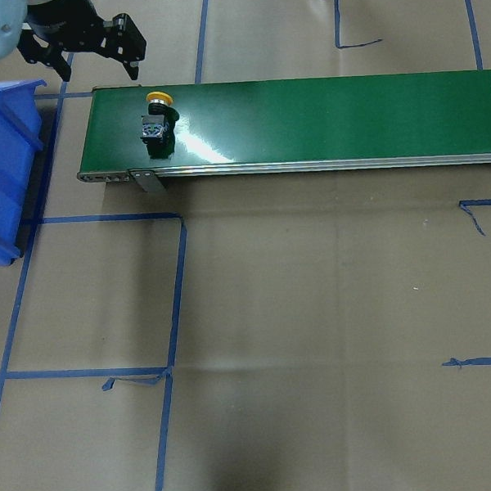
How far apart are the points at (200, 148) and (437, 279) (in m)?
0.403
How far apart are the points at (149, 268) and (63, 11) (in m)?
0.390
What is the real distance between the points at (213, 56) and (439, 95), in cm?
41.8
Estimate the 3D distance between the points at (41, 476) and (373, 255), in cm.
53.5
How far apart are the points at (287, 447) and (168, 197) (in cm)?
42.1
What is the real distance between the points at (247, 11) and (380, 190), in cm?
44.1
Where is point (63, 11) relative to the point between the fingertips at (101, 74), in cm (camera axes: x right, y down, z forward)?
1.9, -2.9, -15.2
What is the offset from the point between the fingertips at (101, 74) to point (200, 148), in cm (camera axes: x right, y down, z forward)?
11.1, 8.8, 9.9
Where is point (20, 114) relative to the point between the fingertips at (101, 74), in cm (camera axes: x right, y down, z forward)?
-17.4, 3.3, 12.0
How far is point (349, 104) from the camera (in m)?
0.881
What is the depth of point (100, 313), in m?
0.834
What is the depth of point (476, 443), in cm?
73.8
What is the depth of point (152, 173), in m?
0.874
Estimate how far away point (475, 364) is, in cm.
77.6
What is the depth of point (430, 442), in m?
0.739
